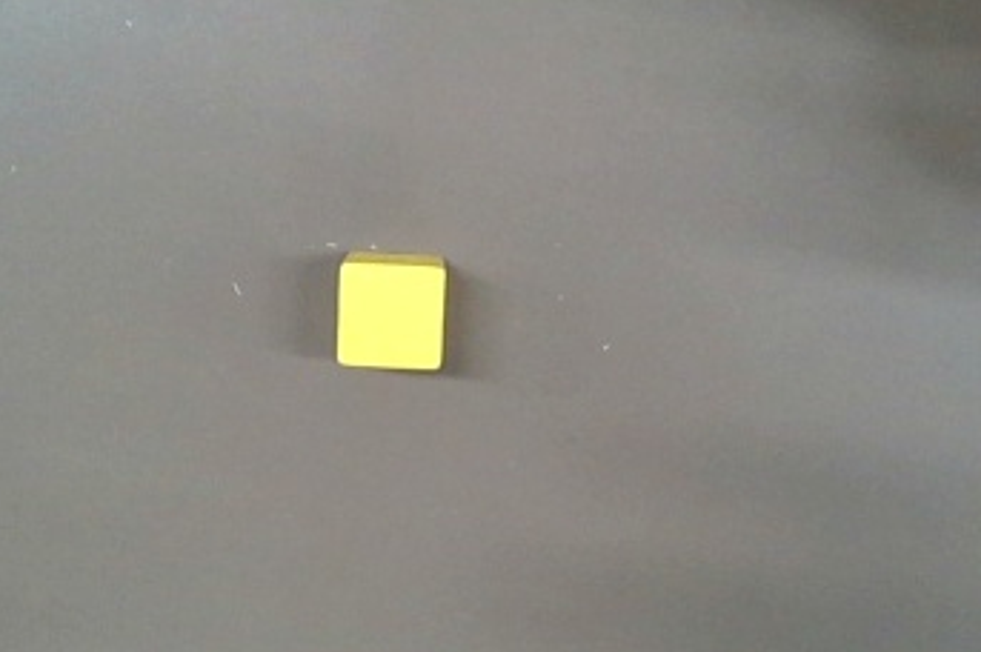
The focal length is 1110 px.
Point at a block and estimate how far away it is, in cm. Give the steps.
Pixel: (396, 315)
Edges: (388, 370), (395, 256)
Apparent size = sqrt((395 - 388)^2 + (370 - 256)^2) = 114 px
True size: about 5.5 cm
Distance = focal length * true size / apparent size = 1110 * 5.5 / 114 = 53.6 cm
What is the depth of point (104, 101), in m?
0.56
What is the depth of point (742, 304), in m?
0.57
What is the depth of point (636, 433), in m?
0.58
